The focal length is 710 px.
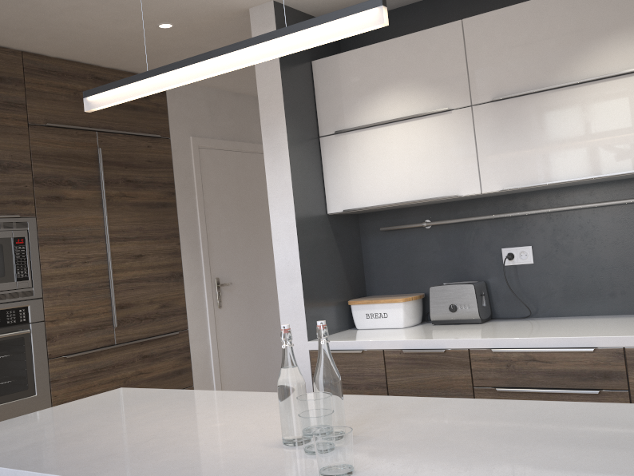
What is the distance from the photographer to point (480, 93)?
10.3 feet

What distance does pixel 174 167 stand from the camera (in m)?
4.64

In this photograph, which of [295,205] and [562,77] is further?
[295,205]

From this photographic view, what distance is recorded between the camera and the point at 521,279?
11.2ft

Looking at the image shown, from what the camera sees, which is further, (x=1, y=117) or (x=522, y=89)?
(x=1, y=117)

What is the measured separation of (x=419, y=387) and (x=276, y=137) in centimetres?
134

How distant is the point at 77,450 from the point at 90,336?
2.31 metres

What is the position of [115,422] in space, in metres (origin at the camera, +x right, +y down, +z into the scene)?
(-0.57, 0.52, 2.03)

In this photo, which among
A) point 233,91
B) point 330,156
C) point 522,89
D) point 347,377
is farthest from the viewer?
point 233,91

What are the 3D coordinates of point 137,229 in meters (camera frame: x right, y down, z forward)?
(-1.09, -0.05, 4.33)

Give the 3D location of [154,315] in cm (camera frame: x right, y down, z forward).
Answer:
(-100, 48, 438)

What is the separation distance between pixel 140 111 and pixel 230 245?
3.78 ft

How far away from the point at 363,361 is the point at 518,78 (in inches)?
55.9

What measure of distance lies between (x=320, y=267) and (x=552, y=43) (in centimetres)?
149

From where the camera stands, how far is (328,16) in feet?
5.22

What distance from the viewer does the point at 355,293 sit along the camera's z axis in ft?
12.4

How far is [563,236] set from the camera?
328cm

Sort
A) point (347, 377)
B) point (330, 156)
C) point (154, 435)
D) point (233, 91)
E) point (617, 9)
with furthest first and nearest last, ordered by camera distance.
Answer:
1. point (233, 91)
2. point (330, 156)
3. point (347, 377)
4. point (617, 9)
5. point (154, 435)

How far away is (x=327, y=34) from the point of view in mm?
1594

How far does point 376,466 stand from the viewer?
139 cm

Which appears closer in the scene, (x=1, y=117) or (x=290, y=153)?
(x=290, y=153)

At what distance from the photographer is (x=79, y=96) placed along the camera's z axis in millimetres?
4051

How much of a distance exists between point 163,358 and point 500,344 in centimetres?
232
